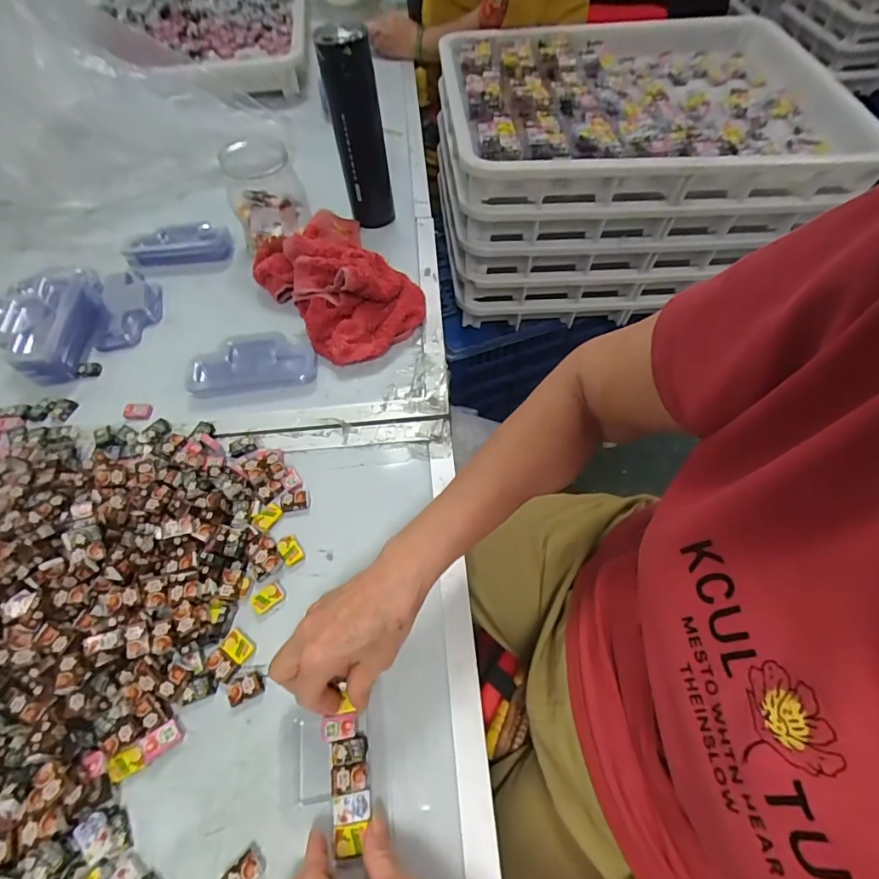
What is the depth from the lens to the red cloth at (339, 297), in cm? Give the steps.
Edge pixels: (276, 236), (378, 357)
Real size across the line of sight ≈ 19.6 cm
Size in the image = √((378 − 276)² + (357 − 236)²) = 158 px
Focal length ≈ 470 px
Distance = focal length × real size ÷ size in the image = 470 × 19.6 ÷ 158 = 58.3 cm
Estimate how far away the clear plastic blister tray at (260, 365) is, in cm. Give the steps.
Edge pixels: (188, 372), (316, 355)
Real size across the line of sight ≈ 14.8 cm
Size in the image = √((316 − 188)² + (372 − 355)²) = 129 px
Distance = focal length × real size ÷ size in the image = 470 × 14.8 ÷ 129 = 53.9 cm
